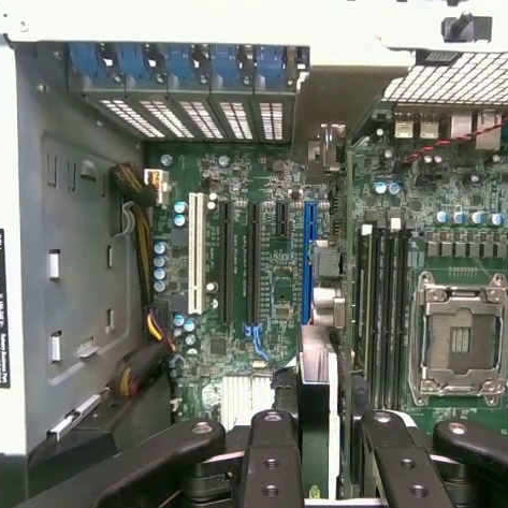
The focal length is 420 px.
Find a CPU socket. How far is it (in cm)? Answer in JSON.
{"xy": [461, 322], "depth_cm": 31.7}
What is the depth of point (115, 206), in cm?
26.2
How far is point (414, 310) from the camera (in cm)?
31.6
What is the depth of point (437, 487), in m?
0.078
